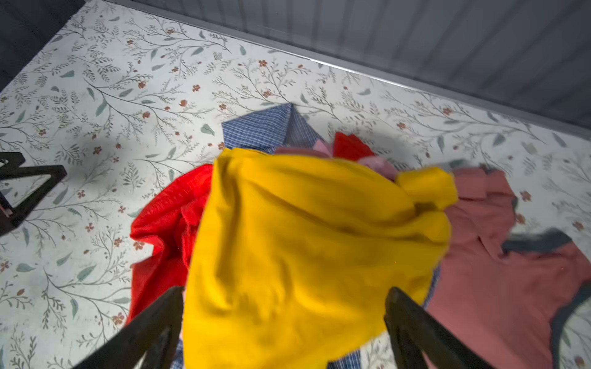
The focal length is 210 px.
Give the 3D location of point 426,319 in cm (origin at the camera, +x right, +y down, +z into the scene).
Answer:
(5.0, 4.7, 7.4)

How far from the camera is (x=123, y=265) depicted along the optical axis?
320mm

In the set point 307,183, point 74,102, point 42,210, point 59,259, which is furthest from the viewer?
point 74,102

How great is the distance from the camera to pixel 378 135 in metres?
0.375

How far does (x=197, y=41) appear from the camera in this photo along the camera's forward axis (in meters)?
0.464

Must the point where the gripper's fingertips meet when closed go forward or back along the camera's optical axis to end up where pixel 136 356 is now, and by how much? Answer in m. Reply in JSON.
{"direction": "back", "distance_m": 0.031}

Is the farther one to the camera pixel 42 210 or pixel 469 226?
pixel 42 210

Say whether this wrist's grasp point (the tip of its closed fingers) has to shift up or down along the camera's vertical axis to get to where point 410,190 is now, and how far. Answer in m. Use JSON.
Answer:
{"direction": "up", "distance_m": 0.041}

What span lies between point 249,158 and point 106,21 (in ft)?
2.043

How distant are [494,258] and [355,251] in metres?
0.258

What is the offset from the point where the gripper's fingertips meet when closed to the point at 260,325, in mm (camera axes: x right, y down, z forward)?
(-16, 42, 45)

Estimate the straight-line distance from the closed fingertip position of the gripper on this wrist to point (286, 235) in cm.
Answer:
6.0

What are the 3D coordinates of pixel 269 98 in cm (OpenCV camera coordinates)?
(-3.1, -15.0, 40.9)

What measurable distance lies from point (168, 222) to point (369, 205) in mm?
246

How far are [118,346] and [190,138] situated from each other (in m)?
0.371

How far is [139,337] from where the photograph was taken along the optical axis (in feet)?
0.213

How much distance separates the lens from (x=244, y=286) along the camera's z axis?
146 millimetres

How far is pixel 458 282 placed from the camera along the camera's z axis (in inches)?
10.37

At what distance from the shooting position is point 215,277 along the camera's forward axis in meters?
0.143

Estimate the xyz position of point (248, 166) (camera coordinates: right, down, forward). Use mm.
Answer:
(-29, -10, 165)

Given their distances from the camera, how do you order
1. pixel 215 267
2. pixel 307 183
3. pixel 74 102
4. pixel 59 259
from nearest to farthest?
pixel 215 267
pixel 307 183
pixel 59 259
pixel 74 102

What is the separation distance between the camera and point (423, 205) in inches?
7.88

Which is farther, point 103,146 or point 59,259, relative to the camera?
point 103,146

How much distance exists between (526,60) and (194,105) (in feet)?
1.893

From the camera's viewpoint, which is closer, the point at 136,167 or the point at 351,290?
the point at 351,290

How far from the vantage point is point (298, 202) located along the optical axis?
0.162 metres

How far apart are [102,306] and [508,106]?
778mm
